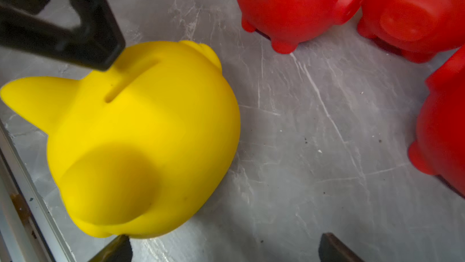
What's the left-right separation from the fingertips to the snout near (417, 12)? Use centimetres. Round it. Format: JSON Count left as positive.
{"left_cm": -13}
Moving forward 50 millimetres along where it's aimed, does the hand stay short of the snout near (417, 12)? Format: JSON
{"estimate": true}
